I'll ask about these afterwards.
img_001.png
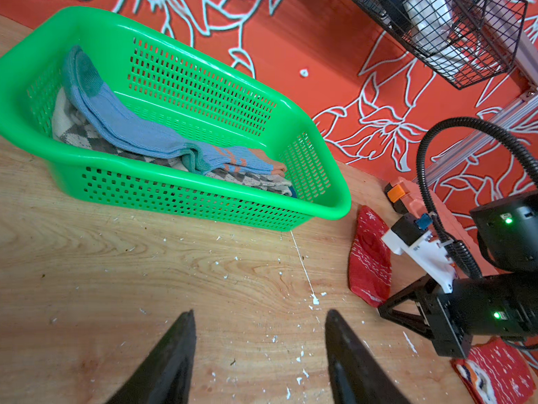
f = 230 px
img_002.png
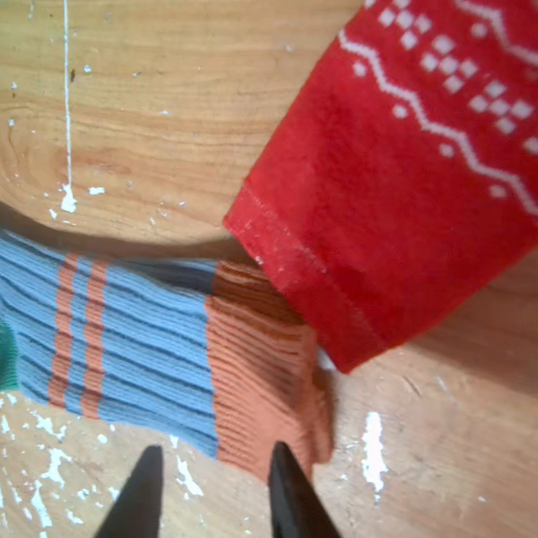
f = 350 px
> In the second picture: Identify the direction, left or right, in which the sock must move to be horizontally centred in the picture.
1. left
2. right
2. right
